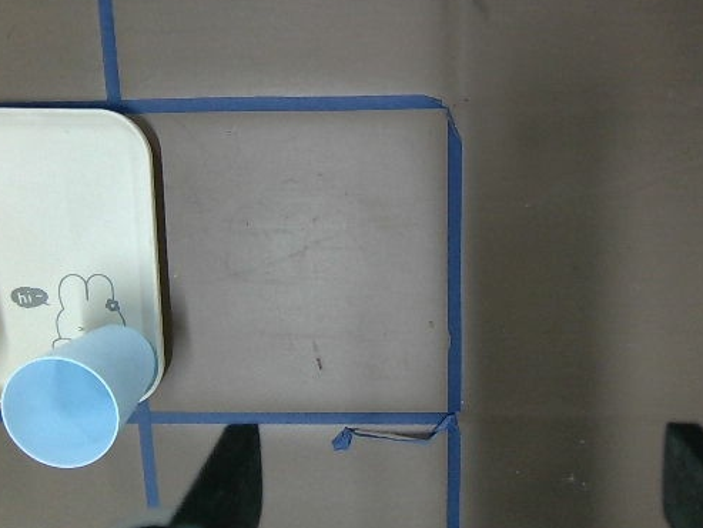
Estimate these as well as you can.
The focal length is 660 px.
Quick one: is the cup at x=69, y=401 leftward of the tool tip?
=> yes
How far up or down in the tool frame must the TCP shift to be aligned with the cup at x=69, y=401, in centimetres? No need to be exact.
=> down 12 cm
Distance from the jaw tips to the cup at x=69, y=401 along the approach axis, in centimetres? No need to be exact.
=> 30 cm
